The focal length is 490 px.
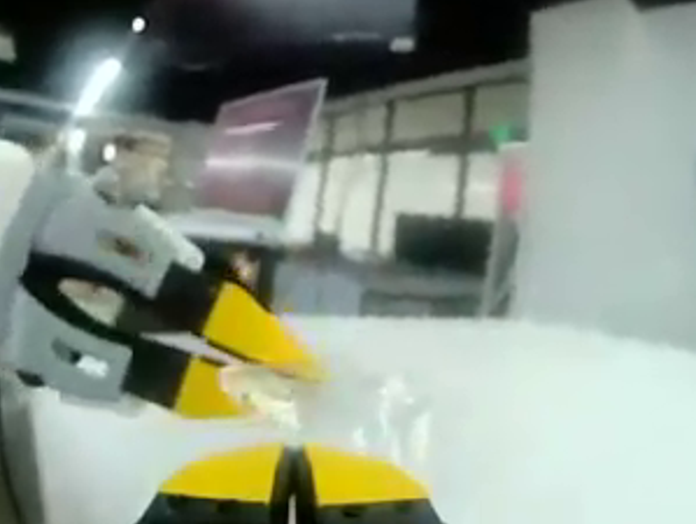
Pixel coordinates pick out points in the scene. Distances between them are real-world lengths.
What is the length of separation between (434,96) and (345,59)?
3854 mm

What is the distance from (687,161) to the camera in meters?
2.32

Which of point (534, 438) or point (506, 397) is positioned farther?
point (506, 397)

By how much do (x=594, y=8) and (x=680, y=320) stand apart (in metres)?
1.99

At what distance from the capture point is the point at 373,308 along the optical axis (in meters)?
2.51

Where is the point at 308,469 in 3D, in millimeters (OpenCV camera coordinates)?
(-8, 47, 103)

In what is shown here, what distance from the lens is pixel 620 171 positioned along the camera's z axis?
8.479 ft

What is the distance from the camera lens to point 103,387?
0.16 m

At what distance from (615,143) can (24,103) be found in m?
5.22

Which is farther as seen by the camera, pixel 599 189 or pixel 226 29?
pixel 599 189

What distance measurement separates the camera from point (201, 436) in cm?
30.1

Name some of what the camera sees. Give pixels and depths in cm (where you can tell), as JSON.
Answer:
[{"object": "table", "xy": [669, 457], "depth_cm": 33.9}, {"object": "bag", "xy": [368, 399]}, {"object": "monitor", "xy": [252, 154], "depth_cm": 83.3}]

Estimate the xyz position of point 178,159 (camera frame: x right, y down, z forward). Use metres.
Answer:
(-1.792, -1.080, 4.920)

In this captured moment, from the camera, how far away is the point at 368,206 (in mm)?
4767

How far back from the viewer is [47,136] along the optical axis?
422.2 cm

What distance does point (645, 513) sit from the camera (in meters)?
0.25

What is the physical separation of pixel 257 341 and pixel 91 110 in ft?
17.34

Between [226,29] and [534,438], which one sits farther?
[226,29]
